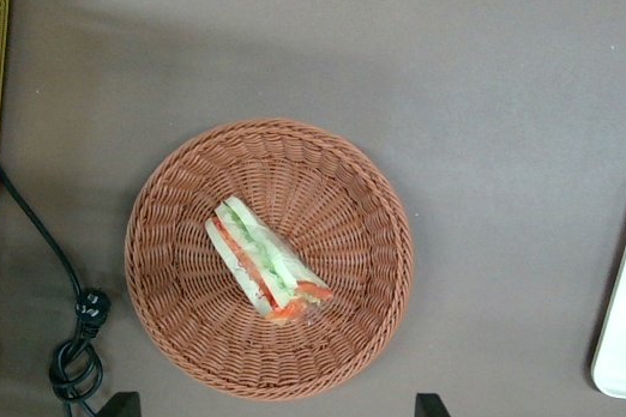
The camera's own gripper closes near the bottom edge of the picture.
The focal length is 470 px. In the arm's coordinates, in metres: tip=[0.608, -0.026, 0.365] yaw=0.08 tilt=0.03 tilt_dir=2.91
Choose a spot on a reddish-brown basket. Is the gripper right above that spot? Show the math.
Reddish-brown basket: pixel (306, 181)
Spot straight below the gripper: (311, 248)
Gap right in the picture ≈ -0.005 m
Gap up in the picture ≈ 0.072 m
Picture right, in the arm's axes = (cos(yaw), sin(yaw)) = (cos(0.08), sin(0.08)) = (0.997, 0.080)
Picture up, in the arm's axes = (-sin(yaw), cos(yaw)) = (-0.080, 0.997)
Move = gap right × picture right + gap up × picture up = -0.005 × (0.997, 0.080) + 0.072 × (-0.080, 0.997) = (-0.011, 0.071) m
Target = tip + move = (0.608, -0.026) + (-0.011, 0.071) = (0.597, 0.045) m
Length of the move = √((-0.011)² + 0.071²) = 0.072 m
Lined up (within 0.02 m)? 0.072 ≥ 0.02, so no
